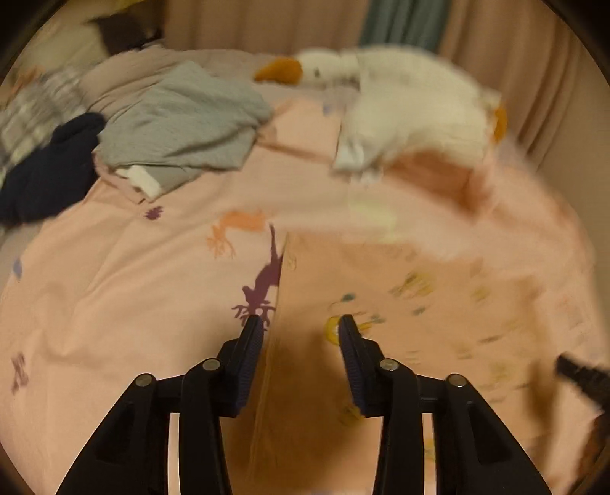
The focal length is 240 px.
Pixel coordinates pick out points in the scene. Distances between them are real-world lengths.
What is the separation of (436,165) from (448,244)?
12.6 centimetres

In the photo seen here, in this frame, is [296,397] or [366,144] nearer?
[296,397]

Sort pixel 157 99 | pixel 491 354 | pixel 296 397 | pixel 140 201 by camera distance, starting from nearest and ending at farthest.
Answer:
pixel 296 397
pixel 491 354
pixel 140 201
pixel 157 99

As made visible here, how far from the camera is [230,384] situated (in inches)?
2.76

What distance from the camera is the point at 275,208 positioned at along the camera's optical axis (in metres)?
0.25

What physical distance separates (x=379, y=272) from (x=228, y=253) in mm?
149

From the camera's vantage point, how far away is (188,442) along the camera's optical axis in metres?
0.04

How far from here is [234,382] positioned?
7.1 cm

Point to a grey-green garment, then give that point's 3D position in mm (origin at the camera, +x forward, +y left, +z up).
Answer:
(183, 122), at (281, 186, 212)

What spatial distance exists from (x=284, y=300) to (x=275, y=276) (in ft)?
0.10

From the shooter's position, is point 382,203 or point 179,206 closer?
point 179,206

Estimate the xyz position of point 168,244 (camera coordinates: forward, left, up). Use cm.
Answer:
(20.8, 13.7, 1.6)

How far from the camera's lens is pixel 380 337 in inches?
7.13

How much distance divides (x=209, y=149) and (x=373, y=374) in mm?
330

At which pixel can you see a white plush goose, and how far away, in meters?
(400, 99), 0.291 meters

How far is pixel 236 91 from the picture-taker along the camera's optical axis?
31.5 cm

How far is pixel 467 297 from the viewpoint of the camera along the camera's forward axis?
222mm

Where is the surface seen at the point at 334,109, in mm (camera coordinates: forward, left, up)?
(354, -53, 267)

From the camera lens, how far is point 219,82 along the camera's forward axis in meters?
0.31
